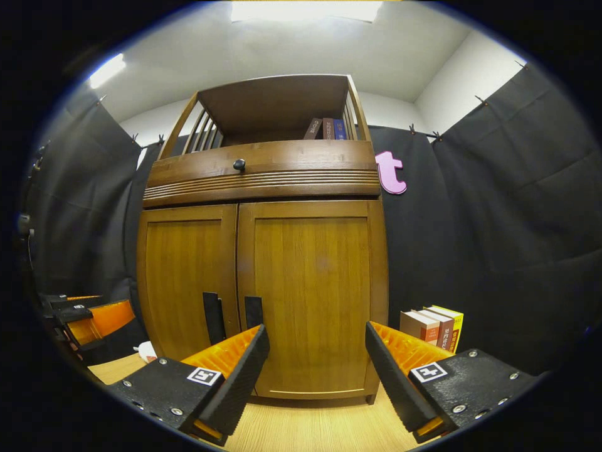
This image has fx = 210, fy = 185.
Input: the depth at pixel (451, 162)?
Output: ~0.91 m.
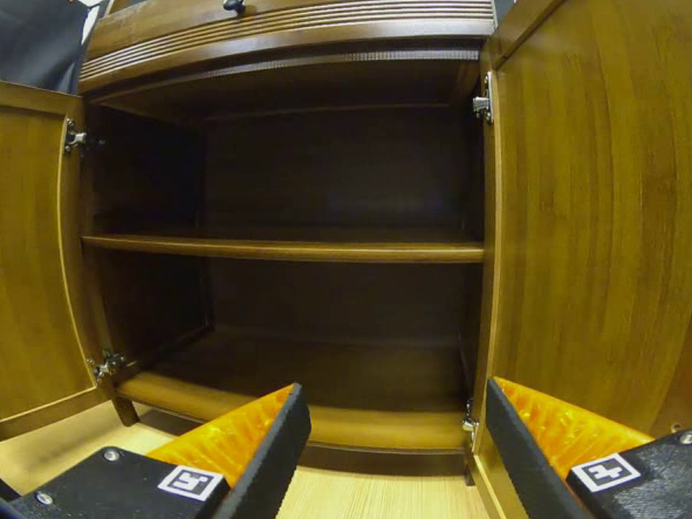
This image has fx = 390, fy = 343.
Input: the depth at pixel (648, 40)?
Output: ~0.08 m.
